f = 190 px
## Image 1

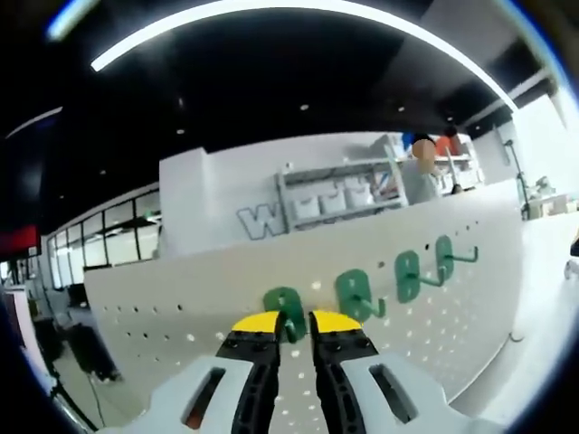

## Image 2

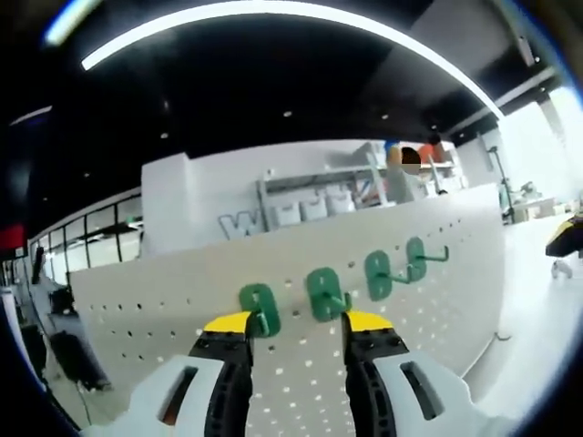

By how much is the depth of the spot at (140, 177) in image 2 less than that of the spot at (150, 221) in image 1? 0.46 m
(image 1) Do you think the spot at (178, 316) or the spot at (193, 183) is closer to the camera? The spot at (178, 316)
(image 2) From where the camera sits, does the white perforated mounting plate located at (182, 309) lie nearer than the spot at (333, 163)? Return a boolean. True
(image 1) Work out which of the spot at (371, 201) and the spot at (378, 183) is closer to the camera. The spot at (371, 201)
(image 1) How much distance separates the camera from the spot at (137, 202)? 2.77 m
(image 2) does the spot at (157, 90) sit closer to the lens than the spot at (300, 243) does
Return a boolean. False
